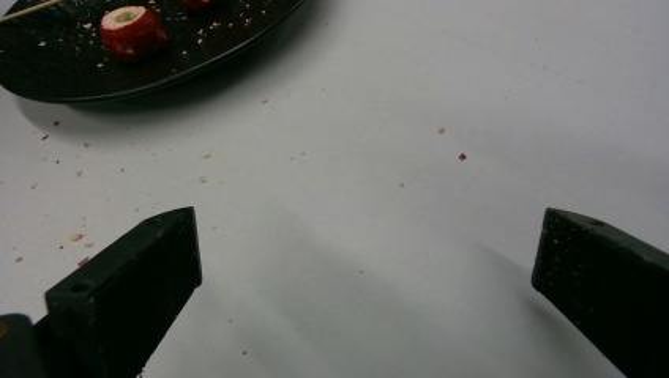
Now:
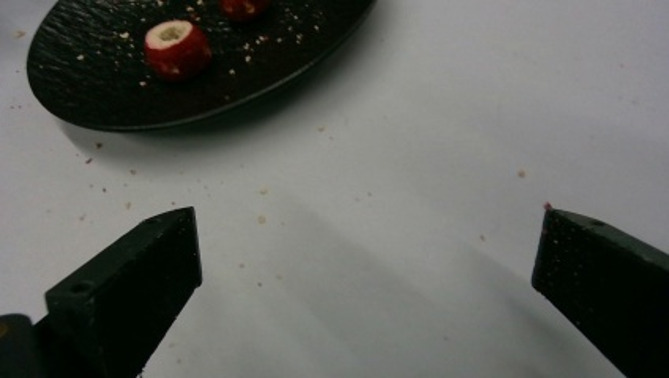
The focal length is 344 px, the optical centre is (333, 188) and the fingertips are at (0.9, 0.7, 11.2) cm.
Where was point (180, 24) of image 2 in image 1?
[135, 9]
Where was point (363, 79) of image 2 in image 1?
[308, 57]
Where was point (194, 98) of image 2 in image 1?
[146, 74]
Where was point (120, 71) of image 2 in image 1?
[80, 56]
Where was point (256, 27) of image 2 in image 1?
[211, 15]
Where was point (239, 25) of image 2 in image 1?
[195, 15]
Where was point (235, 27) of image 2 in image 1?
[192, 16]
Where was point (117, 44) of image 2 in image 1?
[80, 33]
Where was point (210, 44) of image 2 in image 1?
[167, 31]
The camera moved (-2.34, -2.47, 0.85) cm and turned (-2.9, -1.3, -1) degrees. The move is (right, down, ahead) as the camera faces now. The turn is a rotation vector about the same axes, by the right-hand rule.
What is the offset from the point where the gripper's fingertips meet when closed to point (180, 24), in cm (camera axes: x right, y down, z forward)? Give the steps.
Match in image 1: (135, 9)
Lens distortion: small
Without the rotation = (135, 9) rotated by (2.9, 1.3, 1) degrees = (143, -15)
Shift in y = -15 - 24 = -39 px
Pixels from centre = -15 - 188 = -203 px
Depth = (focal length * move down - pixels from centre * move ahead) / shift = (344 * (-2.47) - (-203) * 0.85) / (-39) = (-849.68 - (-172.55)) / (-39) = -677.13 / (-39) = 17.4 cm
Right of the camera = (x - centre x) * depth / focal length = (180 - 333) * 17.4 / 344 = -7.7 cm
Down from the camera = (y - centre y) * depth / focal length = (24 - 188) * 17.4 / 344 = -8.3 cm
From the fingertips = (right, down, depth) - fingertips = (-7.7, -8.3, 17.4) - (0.9, 0.7, 11.2) = (-8.6, -9.0, 6.2) cm
Would the fingertips close on that exact spot? no
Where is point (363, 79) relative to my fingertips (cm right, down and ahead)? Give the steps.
Match in image 1: (308, 57)
Lens distortion: small
Without the rotation = (308, 57) rotated by (2.9, 1.3, 1) degrees = (318, 36)
Shift in x = 318 - 363 = -45 px
Pixels from centre = 318 - 333 = -15 px
Depth = (focal length * move right - pixels from centre * move ahead) / shift = (344 * (-2.34) - (-15) * 0.85) / (-45) = (-804.96 - (-12.75)) / (-45) = -792.21 / (-45) = 17.6 cm
Right of the camera = (x - centre x) * depth / focal length = (363 - 333) * 17.6 / 344 = 1.5 cm
Down from the camera = (y - centre y) * depth / focal length = (79 - 188) * 17.6 / 344 = -5.6 cm
From the fingertips = (right, down, depth) - fingertips = (1.5, -5.6, 17.6) - (0.9, 0.7, 11.2) = (0.6, -6.3, 6.4) cm
Would the fingertips close on that exact spot? no
